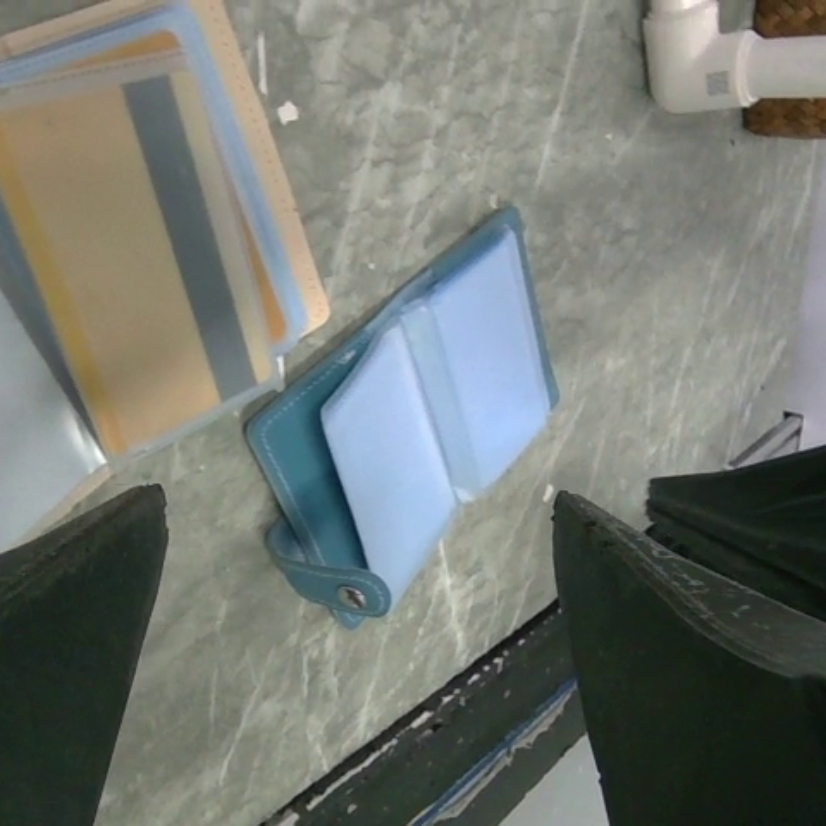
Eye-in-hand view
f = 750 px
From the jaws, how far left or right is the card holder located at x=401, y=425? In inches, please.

0.4 in to the right

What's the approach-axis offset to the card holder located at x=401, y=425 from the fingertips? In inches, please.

about 3.5 in

